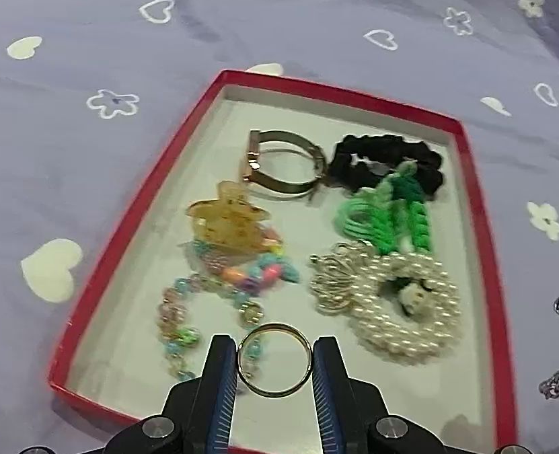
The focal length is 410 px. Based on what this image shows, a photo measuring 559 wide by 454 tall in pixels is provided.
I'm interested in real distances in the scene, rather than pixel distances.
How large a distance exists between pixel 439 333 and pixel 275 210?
127mm

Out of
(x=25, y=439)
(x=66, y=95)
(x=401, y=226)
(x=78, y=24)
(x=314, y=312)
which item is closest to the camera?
(x=25, y=439)

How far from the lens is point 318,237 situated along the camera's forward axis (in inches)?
10.14

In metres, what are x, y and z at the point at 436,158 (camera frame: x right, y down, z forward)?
(0.120, -0.053, 0.298)

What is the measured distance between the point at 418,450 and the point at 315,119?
305mm

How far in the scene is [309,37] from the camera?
397mm

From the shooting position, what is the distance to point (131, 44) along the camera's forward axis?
13.75 inches

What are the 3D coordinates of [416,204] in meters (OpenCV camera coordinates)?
(0.081, -0.014, 0.238)

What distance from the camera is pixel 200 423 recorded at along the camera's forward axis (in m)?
0.081

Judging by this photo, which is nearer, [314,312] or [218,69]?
[314,312]

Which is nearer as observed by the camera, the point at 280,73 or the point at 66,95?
the point at 66,95

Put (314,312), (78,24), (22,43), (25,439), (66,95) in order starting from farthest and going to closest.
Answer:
(78,24)
(22,43)
(66,95)
(314,312)
(25,439)

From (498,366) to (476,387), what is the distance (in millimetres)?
17

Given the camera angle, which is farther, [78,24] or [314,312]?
[78,24]

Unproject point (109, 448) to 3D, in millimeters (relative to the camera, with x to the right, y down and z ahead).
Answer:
(-34, 44, 69)

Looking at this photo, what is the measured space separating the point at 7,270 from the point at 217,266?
0.402ft

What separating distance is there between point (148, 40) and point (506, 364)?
0.389 meters

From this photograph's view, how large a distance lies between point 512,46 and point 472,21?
67mm

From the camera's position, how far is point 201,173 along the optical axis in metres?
0.281

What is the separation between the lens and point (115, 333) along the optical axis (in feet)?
0.632

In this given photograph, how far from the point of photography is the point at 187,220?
25.1 cm

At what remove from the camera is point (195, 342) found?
19.8 centimetres

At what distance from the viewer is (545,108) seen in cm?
42.7
